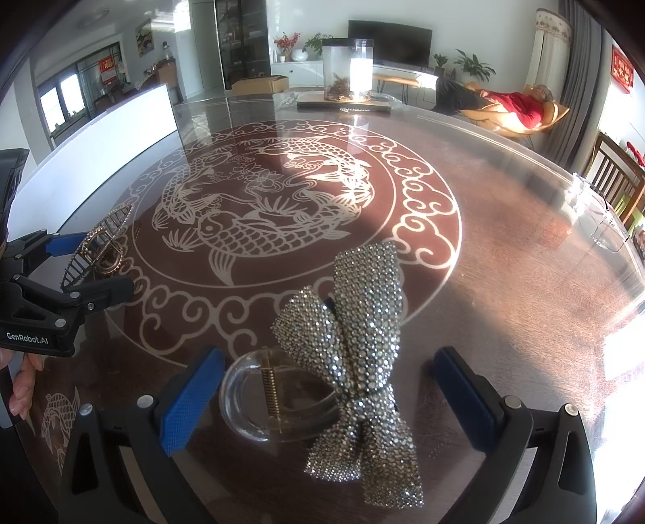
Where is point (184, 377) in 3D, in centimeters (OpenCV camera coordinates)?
(-5.2, 3.7, 7.6)

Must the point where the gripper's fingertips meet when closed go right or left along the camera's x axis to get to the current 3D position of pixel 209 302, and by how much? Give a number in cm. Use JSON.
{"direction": "left", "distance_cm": 6.9}

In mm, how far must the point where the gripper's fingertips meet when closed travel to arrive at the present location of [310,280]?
38

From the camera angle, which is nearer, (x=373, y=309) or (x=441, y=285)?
(x=373, y=309)

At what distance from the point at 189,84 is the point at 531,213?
16.198ft

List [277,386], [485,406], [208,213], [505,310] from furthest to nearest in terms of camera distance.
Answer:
[208,213]
[505,310]
[277,386]
[485,406]

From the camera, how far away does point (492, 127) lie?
1.210m

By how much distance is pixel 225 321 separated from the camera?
0.126 meters

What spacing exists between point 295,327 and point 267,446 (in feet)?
0.205

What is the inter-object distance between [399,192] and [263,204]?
0.113 meters

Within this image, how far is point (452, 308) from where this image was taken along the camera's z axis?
13.0 centimetres

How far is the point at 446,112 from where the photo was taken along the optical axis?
131.7 cm

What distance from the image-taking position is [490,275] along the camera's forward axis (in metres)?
0.144

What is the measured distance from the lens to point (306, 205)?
0.598 feet

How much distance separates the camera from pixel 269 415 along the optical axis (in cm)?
9.6

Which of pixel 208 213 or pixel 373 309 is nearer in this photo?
pixel 373 309

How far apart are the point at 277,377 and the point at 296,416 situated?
23 mm

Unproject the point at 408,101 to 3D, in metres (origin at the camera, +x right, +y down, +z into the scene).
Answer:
(0.850, -1.822, 2.008)

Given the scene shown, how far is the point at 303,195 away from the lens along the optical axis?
7.50 inches

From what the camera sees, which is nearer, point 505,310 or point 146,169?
point 505,310

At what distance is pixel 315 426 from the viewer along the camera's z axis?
0.091 metres

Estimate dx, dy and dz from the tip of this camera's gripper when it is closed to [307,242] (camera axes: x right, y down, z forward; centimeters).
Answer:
(-1.3, -5.9, 3.1)

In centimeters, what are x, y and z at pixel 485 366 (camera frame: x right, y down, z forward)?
(8.7, 4.9, 10.8)

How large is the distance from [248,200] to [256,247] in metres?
0.056

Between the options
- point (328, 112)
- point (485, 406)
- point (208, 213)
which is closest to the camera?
point (485, 406)

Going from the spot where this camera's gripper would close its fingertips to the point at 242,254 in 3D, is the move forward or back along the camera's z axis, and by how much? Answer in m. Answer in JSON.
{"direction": "forward", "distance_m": 0.025}

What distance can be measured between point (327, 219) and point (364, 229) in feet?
0.090
